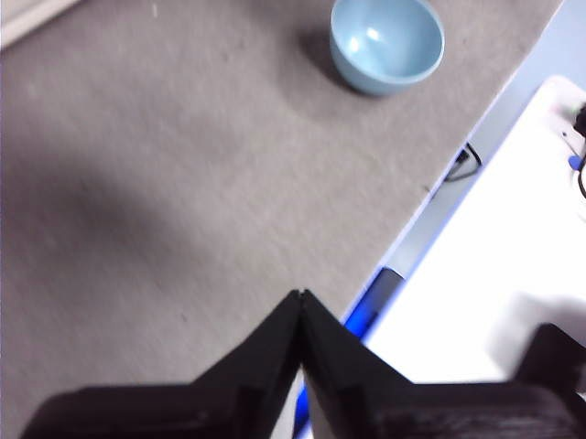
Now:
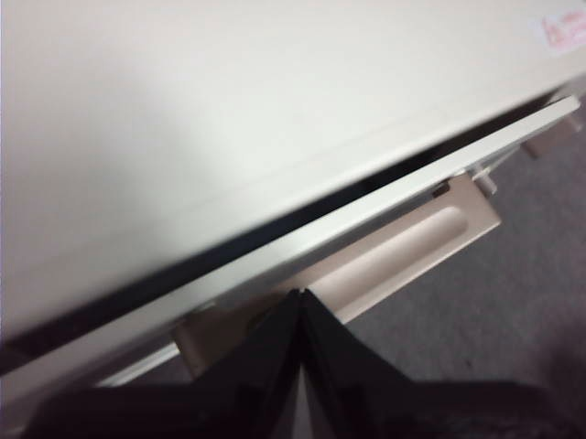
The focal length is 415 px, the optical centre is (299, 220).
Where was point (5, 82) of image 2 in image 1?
out of view
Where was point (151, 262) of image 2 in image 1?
out of view
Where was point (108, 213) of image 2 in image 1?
out of view
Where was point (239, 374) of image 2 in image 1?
on the gripper
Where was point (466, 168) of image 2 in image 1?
out of view
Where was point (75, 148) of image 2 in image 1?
out of view
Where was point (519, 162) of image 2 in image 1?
out of view
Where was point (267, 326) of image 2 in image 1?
on the gripper
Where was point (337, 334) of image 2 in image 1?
on the gripper
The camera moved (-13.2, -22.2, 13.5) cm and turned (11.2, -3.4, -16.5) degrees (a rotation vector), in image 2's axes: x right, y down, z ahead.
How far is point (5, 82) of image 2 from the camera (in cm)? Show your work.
Same point in image 1: out of view, so can't triangulate
Estimated depth ≈ 11.7 cm
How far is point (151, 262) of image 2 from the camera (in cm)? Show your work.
Same point in image 1: out of view, so can't triangulate
Estimated depth ≈ 11.6 cm
